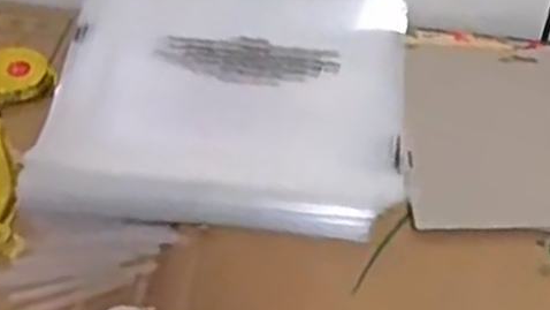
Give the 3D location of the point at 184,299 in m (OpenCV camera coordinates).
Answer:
(-0.049, 0.078, 0.508)

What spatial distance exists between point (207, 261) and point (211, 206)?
1.31 inches

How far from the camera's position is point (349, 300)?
1.683ft

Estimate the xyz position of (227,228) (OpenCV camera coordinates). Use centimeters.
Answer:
(-2.7, 4.3, 54.2)

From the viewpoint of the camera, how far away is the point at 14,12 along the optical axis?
69.1 cm

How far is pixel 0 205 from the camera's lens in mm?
548

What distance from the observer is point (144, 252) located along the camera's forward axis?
1.743 ft

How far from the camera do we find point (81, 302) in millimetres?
508

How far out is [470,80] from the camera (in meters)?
0.663

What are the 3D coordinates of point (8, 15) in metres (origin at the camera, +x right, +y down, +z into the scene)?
(-0.196, -0.103, 0.690)

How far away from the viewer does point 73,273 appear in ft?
1.708

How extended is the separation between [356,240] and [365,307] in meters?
0.042

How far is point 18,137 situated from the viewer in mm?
593

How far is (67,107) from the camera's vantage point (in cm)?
59.2
